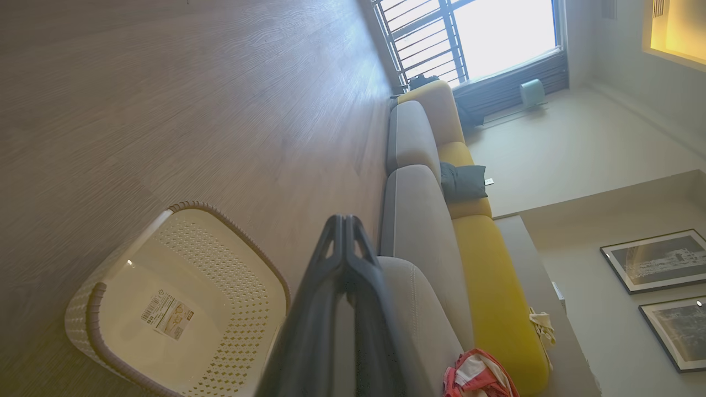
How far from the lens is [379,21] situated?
118.63 inches

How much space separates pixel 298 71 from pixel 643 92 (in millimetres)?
3022

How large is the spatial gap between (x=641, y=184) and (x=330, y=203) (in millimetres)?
2280

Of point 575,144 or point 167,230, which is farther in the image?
point 575,144

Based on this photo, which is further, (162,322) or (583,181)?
(583,181)

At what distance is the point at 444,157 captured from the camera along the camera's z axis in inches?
101.33

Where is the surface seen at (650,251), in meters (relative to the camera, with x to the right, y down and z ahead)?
(1.963, 0.401, 1.667)

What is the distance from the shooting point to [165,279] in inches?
17.76

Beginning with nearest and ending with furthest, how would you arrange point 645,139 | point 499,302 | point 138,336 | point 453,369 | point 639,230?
point 138,336
point 453,369
point 499,302
point 639,230
point 645,139

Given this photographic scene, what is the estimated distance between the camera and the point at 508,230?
1.957 metres

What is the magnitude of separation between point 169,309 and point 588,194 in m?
2.567

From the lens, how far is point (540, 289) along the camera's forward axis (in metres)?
1.571

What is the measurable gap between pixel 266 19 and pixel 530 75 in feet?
10.339

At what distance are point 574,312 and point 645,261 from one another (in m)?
0.584

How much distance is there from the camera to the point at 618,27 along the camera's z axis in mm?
2287

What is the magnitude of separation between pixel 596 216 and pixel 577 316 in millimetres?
862

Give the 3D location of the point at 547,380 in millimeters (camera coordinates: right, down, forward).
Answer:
(898, 871, 1183)

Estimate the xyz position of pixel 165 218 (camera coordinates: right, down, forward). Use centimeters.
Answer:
(-24.1, 3.6, 34.7)

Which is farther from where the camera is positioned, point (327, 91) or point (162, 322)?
point (327, 91)

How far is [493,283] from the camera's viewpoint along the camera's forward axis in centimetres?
146.6

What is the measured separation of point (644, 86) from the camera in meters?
2.205

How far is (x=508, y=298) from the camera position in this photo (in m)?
1.378

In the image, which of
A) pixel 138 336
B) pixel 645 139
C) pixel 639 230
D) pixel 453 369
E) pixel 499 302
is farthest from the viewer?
pixel 645 139
